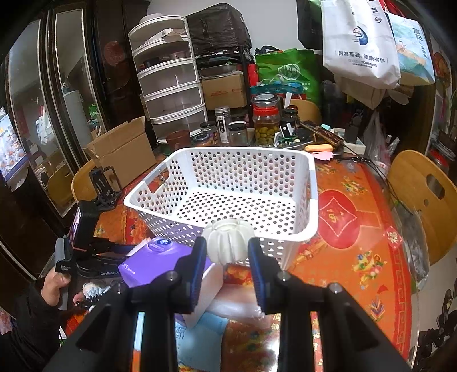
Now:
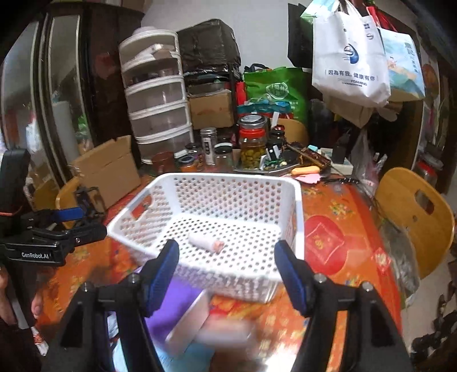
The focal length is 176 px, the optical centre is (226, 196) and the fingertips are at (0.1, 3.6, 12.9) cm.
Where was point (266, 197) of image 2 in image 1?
[280, 170]
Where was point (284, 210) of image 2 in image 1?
[299, 183]
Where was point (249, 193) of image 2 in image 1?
[264, 166]
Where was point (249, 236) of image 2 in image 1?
[264, 208]
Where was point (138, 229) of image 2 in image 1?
[154, 201]
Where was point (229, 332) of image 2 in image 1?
[242, 302]
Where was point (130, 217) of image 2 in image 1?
[146, 190]
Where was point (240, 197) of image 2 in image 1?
[256, 169]
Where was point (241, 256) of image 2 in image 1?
[256, 227]
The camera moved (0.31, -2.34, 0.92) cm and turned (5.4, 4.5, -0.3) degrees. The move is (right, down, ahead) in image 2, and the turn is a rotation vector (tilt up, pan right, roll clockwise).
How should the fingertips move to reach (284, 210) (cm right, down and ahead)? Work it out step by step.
In image 1: (299, 183)
Lens distortion: too large to triangulate
Estimated depth: about 34.6 cm
Right of the camera: about 11.9 cm
Down from the camera: about 2.9 cm
Offset = (right, down, depth) - fingertips = (11.9, 2.9, 34.6) - (0.1, 3.6, 12.9) = (11.8, -0.7, 21.7) cm
Would the fingertips close on that exact spot? no
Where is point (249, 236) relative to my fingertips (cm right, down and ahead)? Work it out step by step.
In image 1: (264, 208)
Lens distortion: too large to triangulate
Estimated depth: about 36.4 cm
Right of the camera = (x - centre x) * depth / focal length = (249 - 226) * 36.4 / 176 = 4.8 cm
Down from the camera = (y - centre y) * depth / focal length = (236 - 196) * 36.4 / 176 = 8.3 cm
Offset = (right, down, depth) - fingertips = (4.8, 8.3, 36.4) - (0.1, 3.6, 12.9) = (4.7, 4.7, 23.5) cm
Would the fingertips close on that exact spot? no
